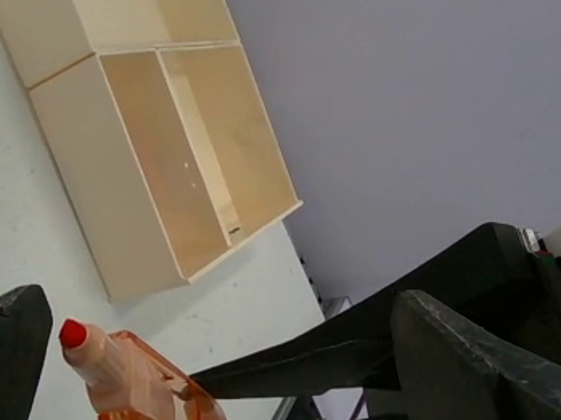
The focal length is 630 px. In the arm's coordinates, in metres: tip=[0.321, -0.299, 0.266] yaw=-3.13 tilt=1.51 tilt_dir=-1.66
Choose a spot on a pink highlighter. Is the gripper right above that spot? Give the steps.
Pink highlighter: pixel (147, 403)
Where the gripper would land: (116, 332)
Offset right in the picture ≈ 0.016 m
Offset up in the picture ≈ -0.014 m
Picture right, in the arm's axes = (cos(yaw), sin(yaw)) = (cos(-3.13), sin(-3.13)) = (-1.000, -0.012)
Picture up, in the arm's axes = (-sin(yaw), cos(yaw)) = (0.012, -1.000)
Move = offset right * picture right + offset up * picture up = 0.016 * (-1.000, -0.012) + (-0.014) * (0.012, -1.000) = (-0.016, 0.014) m
Goal = tip + move = (0.321, -0.299) + (-0.016, 0.014) = (0.305, -0.285) m
Distance to move = sqrt((-0.016)^2 + 0.014^2) = 0.021 m
Lined up (within 0.02 m)? 0.021 >= 0.02, so no
